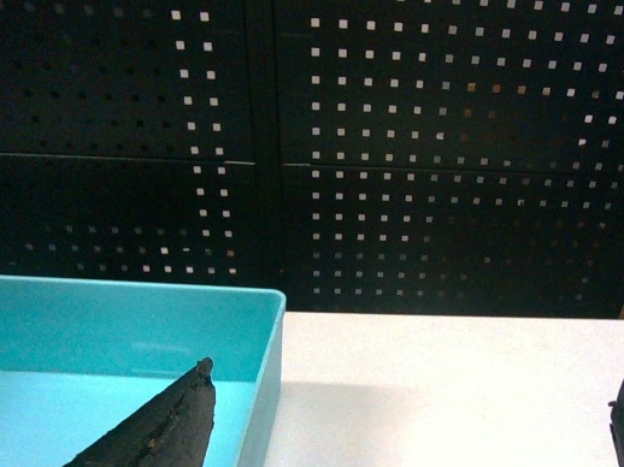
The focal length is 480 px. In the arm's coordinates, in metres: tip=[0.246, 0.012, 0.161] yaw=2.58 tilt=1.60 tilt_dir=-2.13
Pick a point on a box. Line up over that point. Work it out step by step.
Box: pixel (64, 400)
Spot straight below the gripper: below the picture
Gap right in the picture: about -0.271 m
Gap up in the picture: about 0.229 m
Picture right, in the arm's axes = (cos(yaw), sin(yaw)) = (cos(2.58), sin(2.58)) = (-0.846, 0.533)
Picture up, in the arm's axes = (-sin(yaw), cos(yaw)) = (-0.533, -0.846)
Move = gap right * picture right + gap up * picture up = -0.271 * (-0.846, 0.533) + 0.229 * (-0.533, -0.846) = (0.107, -0.338) m
Target = tip + move = (0.246, 0.012) + (0.107, -0.338) = (0.353, -0.326) m
Distance to move = sqrt(0.107^2 + (-0.338)^2) = 0.355 m
Lined up before moving (within 0.02 m)? 0.355 >= 0.02, so no
